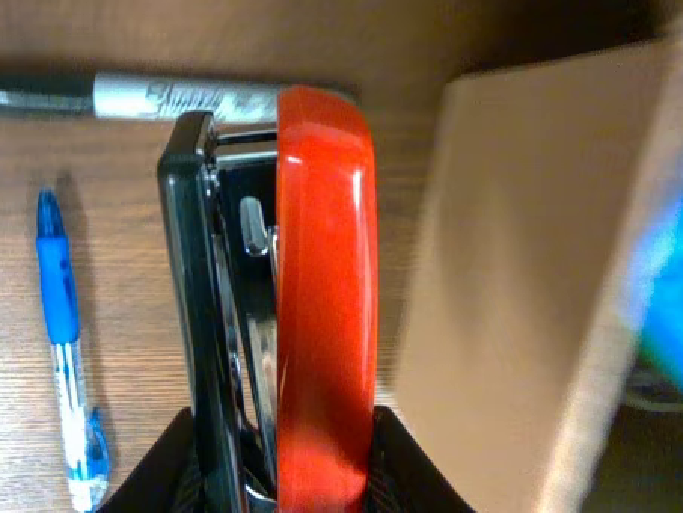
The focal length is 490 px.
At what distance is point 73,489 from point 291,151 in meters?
0.210

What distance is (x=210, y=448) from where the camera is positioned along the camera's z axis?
6.8 cm

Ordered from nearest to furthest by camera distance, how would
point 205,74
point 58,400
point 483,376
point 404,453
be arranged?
point 404,453, point 483,376, point 205,74, point 58,400

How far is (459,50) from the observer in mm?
186

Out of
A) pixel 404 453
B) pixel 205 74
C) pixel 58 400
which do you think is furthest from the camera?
pixel 58 400

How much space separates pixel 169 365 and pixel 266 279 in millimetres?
153

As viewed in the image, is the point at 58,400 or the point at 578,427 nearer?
the point at 578,427

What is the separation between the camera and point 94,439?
0.193 m

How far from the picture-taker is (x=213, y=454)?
0.068 m

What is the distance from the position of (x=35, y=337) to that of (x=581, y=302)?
0.188 m

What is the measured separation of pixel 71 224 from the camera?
0.173 meters

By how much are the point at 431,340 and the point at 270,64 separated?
0.382 ft

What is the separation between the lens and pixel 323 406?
63mm

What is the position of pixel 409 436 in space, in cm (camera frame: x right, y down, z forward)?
(1.1, 2.9, 8.0)

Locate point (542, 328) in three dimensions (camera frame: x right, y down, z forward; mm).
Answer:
(49, 18, 126)

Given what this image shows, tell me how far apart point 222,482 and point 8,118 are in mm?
157

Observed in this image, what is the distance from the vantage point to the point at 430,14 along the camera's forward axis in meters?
0.180

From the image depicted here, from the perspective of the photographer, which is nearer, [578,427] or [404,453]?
[404,453]

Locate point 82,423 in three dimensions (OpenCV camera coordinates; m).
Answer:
(-0.106, 0.068, 0.189)

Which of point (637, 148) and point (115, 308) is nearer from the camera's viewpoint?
point (637, 148)

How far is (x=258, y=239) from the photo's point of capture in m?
0.061

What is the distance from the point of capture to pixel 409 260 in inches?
8.03

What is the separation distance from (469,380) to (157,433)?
134mm
